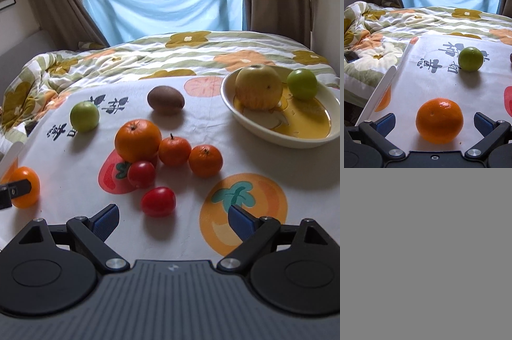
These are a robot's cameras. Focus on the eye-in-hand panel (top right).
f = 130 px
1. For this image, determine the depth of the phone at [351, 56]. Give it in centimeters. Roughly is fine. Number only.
65
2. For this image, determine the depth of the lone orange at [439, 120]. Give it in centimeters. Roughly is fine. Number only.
15
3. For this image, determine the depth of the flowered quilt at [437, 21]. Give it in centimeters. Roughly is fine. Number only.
96
